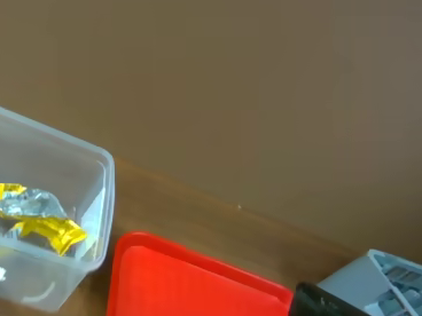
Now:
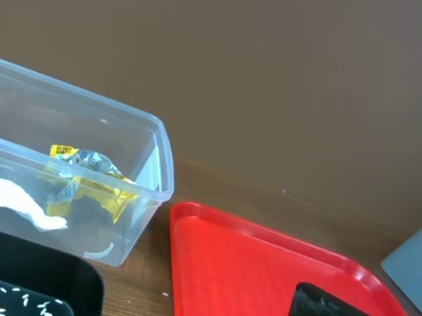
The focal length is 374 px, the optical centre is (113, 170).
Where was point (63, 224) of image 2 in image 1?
[1, 276]
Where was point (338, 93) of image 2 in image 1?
[299, 122]
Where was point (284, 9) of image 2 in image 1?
[252, 38]
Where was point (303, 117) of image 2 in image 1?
[263, 141]
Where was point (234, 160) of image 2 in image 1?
[194, 176]
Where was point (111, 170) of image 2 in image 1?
[57, 212]
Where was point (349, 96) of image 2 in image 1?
[308, 125]
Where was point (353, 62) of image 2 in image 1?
[316, 94]
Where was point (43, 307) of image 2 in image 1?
out of view
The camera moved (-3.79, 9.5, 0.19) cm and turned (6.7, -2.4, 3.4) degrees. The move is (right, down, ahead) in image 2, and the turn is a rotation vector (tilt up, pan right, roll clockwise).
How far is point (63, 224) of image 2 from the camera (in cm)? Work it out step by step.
In image 1: (1, 276)
Lens distortion: small
With the camera's turn undone = (1, 276) rotated by (-6.7, 2.4, -3.4) degrees = (22, 330)
Shift in y = 330 − 224 = 106 px
Pixels from centre = 330 − 170 = 160 px
Depth = (focal length × move down − pixels from centre × move ahead) ÷ shift = (374 × 9.5 − 160 × 0.19) ÷ 106 = (3553 − 30.4) ÷ 106 = 3522.6 ÷ 106 = 33.2 cm
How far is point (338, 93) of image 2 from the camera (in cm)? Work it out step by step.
In image 1: (299, 122)
Lens distortion: small
With the camera's turn undone = (299, 122) rotated by (-6.7, 2.4, -3.4) degrees = (315, 154)
Shift in y = 154 − 93 = 61 px
Pixels from centre = 154 − 170 = -16 px
Depth = (focal length × move down − pixels from centre × move ahead) ÷ shift = (374 × 9.5 − (-16) × 0.19) ÷ 61 = (3553 − (-3.04)) ÷ 61 = 3556.04 ÷ 61 = 58.3 cm
